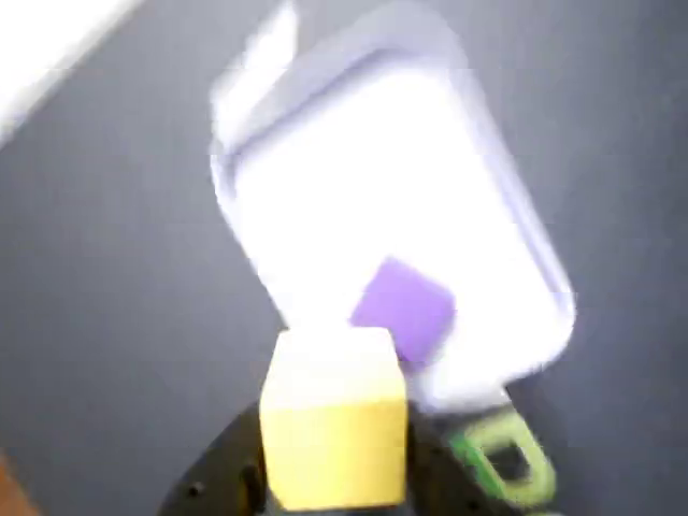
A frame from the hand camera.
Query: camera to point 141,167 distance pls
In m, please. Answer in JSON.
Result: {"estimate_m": 0.16}
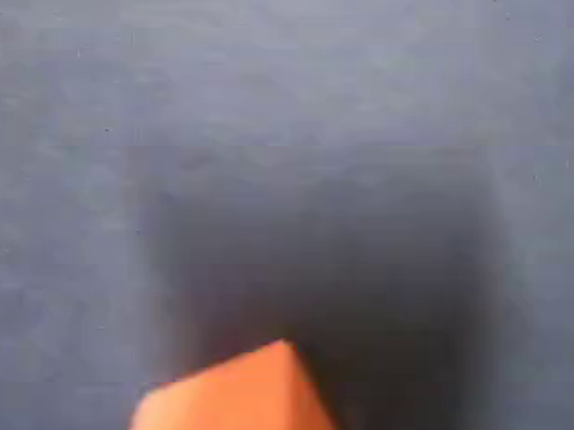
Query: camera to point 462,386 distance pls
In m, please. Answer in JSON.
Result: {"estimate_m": 0.10}
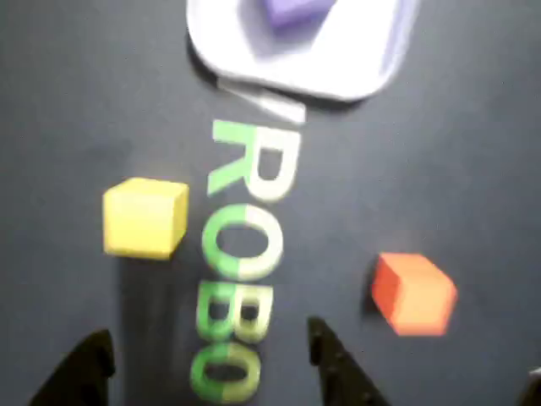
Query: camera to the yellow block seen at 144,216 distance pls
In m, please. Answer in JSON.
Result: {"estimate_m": 0.11}
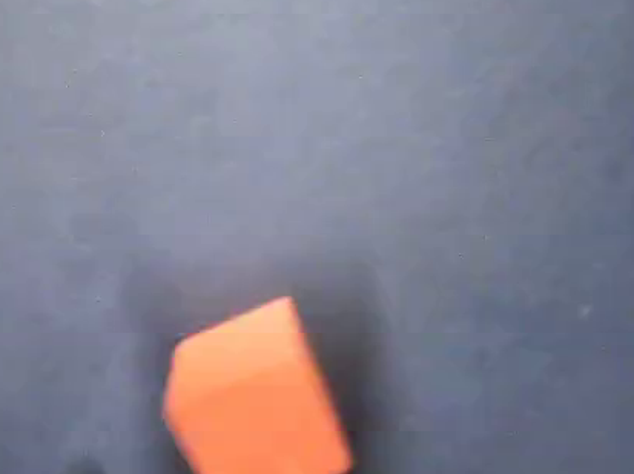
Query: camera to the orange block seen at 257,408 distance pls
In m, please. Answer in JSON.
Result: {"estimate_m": 0.08}
